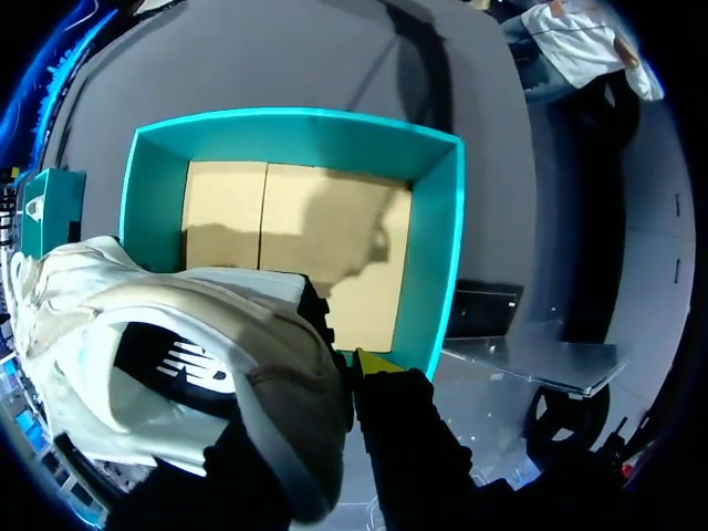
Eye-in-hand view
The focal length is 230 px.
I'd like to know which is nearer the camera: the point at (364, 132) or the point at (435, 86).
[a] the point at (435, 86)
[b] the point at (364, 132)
[b]
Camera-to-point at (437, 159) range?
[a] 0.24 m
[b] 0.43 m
[a]
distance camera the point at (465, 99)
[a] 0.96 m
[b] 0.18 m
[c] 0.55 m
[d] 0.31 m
[d]
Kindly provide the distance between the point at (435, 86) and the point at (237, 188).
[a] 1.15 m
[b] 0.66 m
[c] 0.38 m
[c]
